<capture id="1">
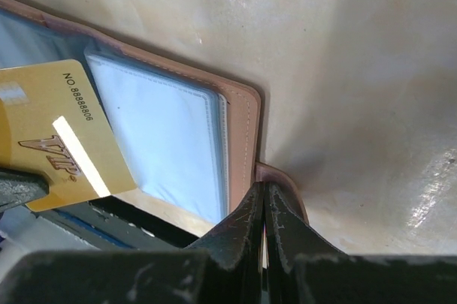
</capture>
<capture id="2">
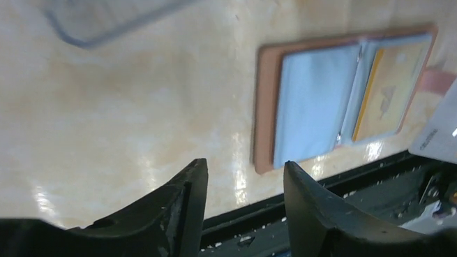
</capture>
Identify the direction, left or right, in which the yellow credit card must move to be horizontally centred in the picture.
left

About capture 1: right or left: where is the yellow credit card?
left

